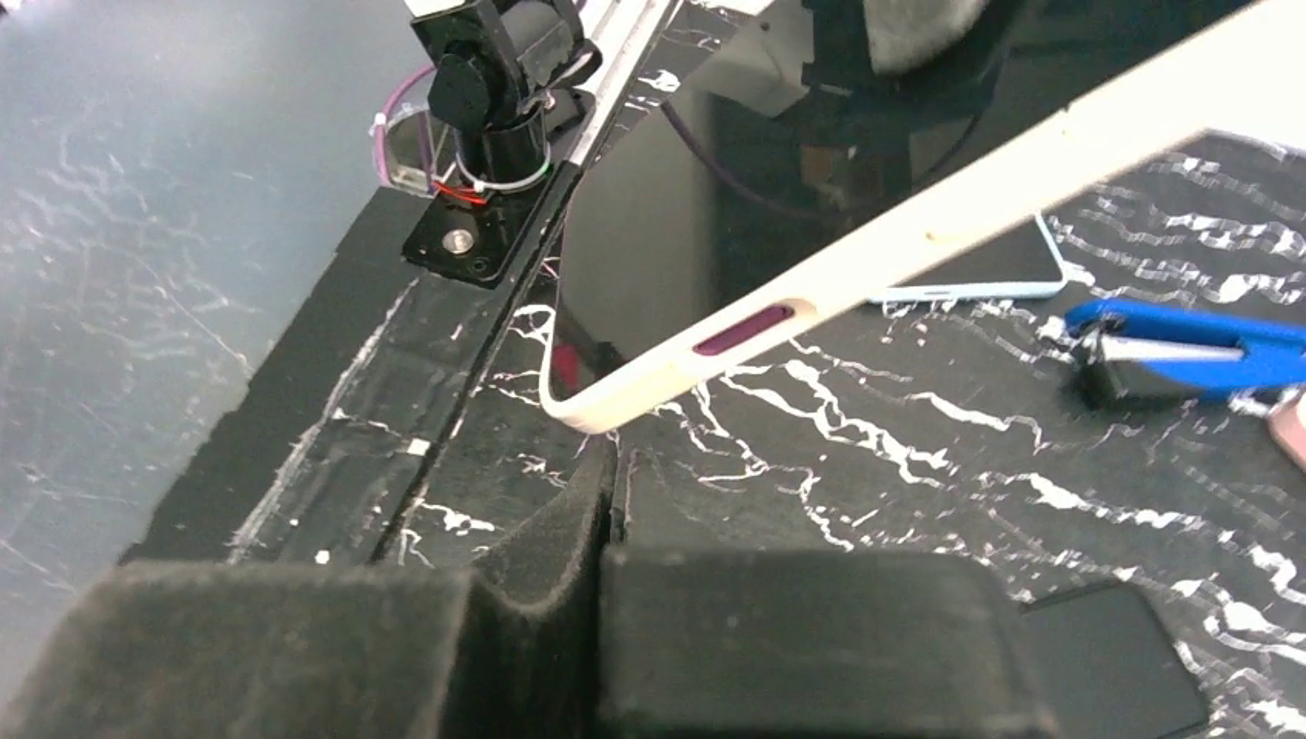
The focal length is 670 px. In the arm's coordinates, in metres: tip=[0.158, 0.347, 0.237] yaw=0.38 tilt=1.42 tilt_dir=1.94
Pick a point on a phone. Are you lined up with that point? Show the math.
Phone: pixel (790, 188)
Going straight down, the gripper lands at: (619, 455)
Gap right in the picture ~ 0.025 m
Gap up in the picture ~ 0.015 m
Picture right, in the arm's axes = (cos(yaw), sin(yaw)) = (cos(0.38), sin(0.38)) = (0.929, 0.371)
Picture up, in the arm's axes = (-sin(yaw), cos(yaw)) = (-0.371, 0.929)
Move = gap right * picture right + gap up * picture up = 0.025 * (0.929, 0.371) + 0.015 * (-0.371, 0.929) = (0.018, 0.023) m
Target = tip + move = (0.158, 0.347) + (0.018, 0.023) = (0.176, 0.370) m
Length of the move = sqrt(0.018**2 + 0.023**2) = 0.029 m
Lined up (within 0.02 m)? 0.029 >= 0.02, so no
